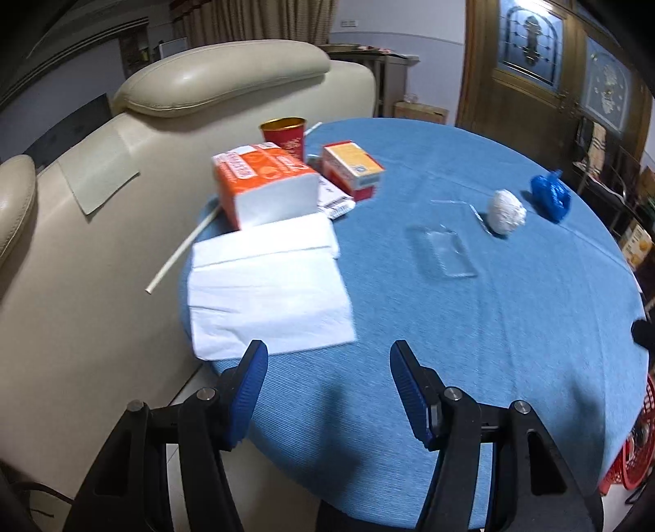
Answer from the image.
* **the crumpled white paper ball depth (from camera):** 242 mm
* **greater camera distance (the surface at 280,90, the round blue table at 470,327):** the surface at 280,90
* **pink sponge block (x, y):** pink sponge block not found
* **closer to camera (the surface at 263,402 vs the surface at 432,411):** the surface at 432,411
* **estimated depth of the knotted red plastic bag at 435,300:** can't see any knotted red plastic bag
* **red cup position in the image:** 284,137
